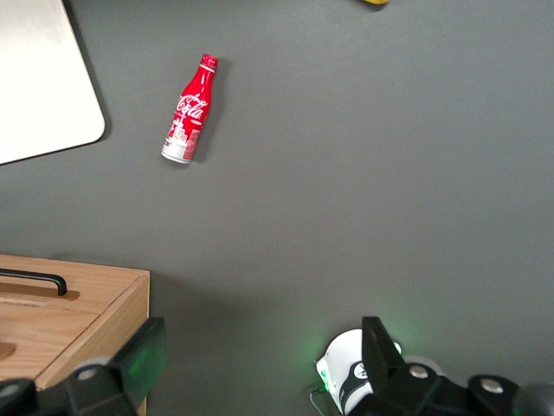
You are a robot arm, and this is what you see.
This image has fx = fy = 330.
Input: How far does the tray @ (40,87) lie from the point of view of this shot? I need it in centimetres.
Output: 58.9
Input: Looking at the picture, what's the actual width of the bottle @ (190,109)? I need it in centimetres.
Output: 5.2
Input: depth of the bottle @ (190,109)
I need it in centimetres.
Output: 56.1
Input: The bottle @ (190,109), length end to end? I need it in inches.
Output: 7.4
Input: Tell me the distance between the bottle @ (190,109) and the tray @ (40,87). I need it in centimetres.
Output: 28.3
